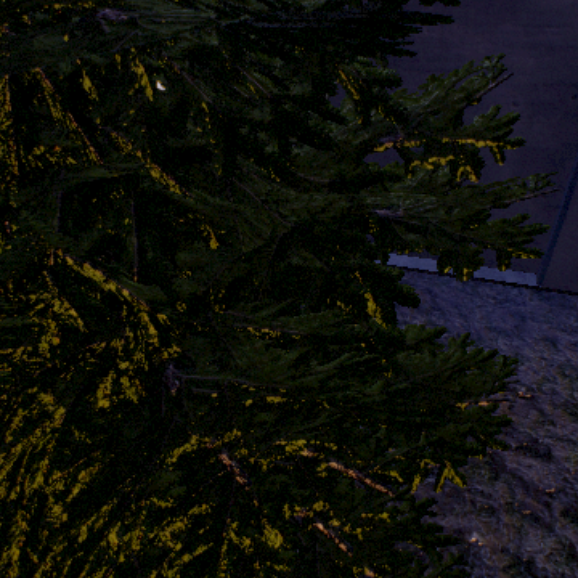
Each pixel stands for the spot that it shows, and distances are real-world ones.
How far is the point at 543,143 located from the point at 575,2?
124 cm

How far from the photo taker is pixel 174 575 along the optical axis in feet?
8.73

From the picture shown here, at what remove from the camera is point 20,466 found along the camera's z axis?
75.4 inches

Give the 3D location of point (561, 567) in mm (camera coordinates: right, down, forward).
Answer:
(2062, 2126, 3828)

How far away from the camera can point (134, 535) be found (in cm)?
134

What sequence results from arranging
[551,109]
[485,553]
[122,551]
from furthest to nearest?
[551,109] → [485,553] → [122,551]

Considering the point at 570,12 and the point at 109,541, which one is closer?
the point at 109,541

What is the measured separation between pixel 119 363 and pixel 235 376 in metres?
0.61

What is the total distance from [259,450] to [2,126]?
68.9 inches

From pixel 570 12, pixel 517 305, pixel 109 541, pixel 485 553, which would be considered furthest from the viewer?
pixel 517 305

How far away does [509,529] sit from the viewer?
4.07m

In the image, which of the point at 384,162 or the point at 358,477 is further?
the point at 384,162

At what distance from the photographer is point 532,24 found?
4.63 meters

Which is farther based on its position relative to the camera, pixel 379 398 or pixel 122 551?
pixel 122 551

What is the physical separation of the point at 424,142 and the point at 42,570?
3502mm

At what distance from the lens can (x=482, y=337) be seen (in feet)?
18.4

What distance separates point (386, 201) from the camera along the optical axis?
9.50 ft

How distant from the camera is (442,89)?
3.42m

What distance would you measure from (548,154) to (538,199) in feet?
1.70

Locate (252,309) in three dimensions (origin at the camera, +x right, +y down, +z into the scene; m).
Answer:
(-0.16, 0.10, 2.26)

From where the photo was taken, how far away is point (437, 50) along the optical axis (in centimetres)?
501

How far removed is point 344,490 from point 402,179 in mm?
2573

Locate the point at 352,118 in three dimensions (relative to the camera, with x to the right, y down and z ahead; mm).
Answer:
(444, -1198, 3720)
